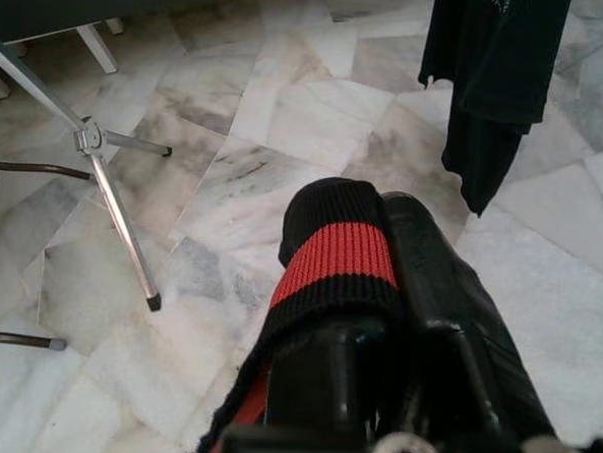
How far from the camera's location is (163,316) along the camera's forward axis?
861 mm

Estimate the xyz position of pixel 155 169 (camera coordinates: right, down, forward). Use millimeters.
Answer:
(-388, -151, 1086)

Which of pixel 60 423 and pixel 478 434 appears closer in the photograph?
pixel 478 434

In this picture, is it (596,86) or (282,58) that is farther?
(282,58)

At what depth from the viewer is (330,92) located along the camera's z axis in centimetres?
113.6

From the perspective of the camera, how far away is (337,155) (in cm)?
101.1

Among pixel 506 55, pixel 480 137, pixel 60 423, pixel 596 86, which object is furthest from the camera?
pixel 596 86

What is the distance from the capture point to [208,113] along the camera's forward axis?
3.832 ft

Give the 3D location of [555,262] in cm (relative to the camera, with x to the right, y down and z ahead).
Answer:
(49.7, 7.0, 79.4)

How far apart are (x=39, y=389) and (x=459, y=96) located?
3.175 feet

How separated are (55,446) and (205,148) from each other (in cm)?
73.0

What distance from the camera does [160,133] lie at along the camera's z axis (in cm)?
115.7

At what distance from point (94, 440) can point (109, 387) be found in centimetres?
9.2

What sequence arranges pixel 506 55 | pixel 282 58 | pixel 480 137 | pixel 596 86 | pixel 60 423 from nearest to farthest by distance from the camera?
pixel 506 55, pixel 480 137, pixel 60 423, pixel 596 86, pixel 282 58

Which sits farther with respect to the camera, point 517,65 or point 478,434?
point 517,65

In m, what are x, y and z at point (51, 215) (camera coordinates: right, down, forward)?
(-0.649, -0.029, 1.061)

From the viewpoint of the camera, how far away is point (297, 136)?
106.5cm

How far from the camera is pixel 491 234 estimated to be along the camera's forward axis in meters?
0.844

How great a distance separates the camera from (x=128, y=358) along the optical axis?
82.6 centimetres

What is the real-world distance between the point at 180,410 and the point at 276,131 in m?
0.694

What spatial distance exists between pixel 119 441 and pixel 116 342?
0.188m

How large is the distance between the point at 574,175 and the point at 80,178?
118.7 centimetres

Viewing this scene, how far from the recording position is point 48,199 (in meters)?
1.094
